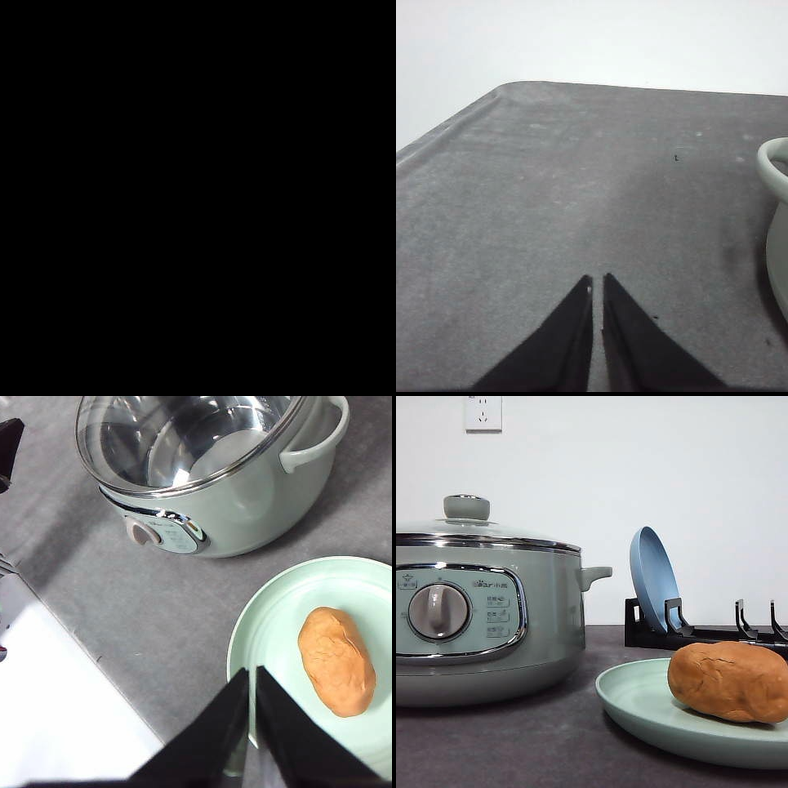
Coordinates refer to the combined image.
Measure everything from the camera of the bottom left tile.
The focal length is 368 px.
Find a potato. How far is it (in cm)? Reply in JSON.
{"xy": [337, 659], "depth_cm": 29.8}
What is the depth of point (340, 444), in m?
0.433
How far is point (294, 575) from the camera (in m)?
0.367
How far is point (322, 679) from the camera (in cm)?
30.1
